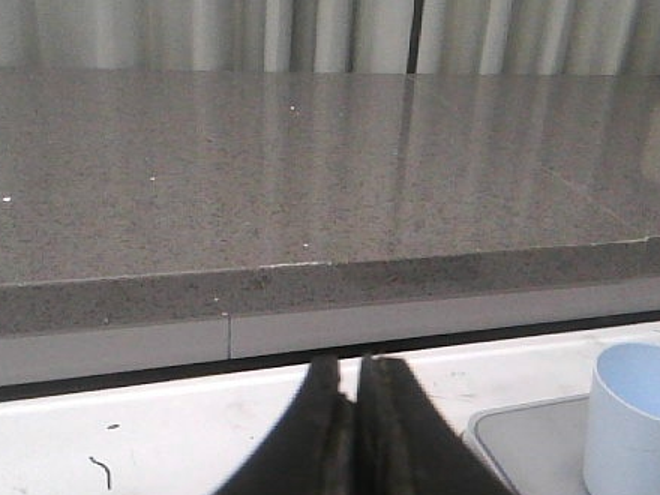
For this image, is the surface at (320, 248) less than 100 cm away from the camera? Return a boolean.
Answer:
True
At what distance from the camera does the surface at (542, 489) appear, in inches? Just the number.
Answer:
17.5
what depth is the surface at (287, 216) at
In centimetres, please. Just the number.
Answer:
64.8
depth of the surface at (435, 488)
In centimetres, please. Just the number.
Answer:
7.9
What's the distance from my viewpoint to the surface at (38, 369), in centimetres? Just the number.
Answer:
56.0
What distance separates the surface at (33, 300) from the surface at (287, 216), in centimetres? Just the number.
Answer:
21.8
